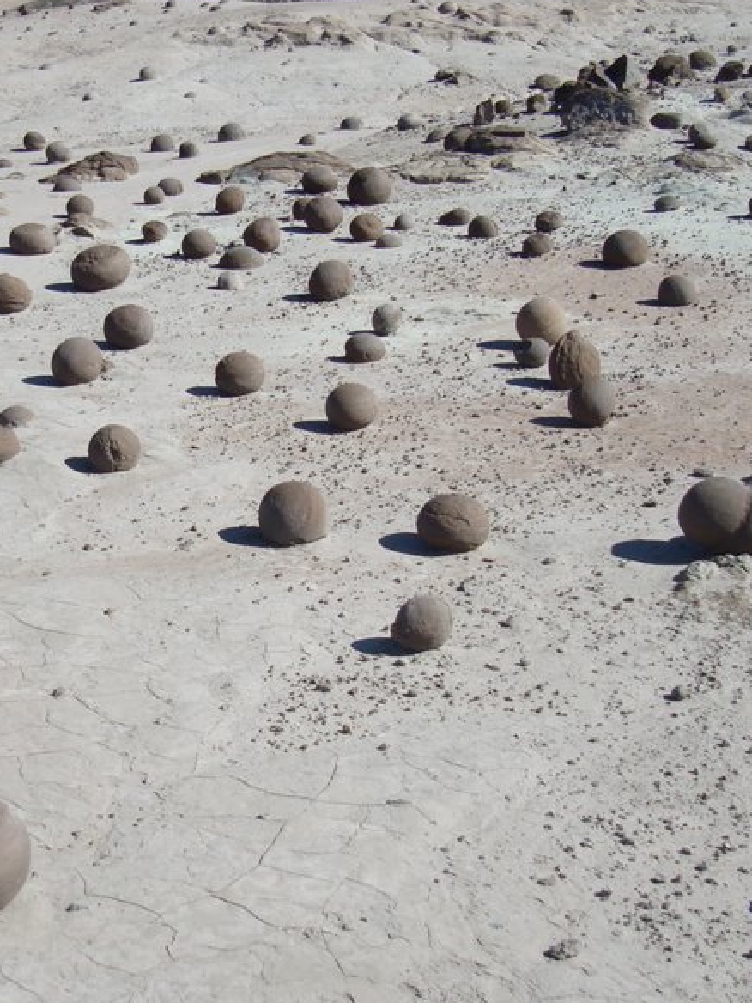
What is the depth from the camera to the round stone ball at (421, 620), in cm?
637.9
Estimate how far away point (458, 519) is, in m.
7.203
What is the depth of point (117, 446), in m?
8.383
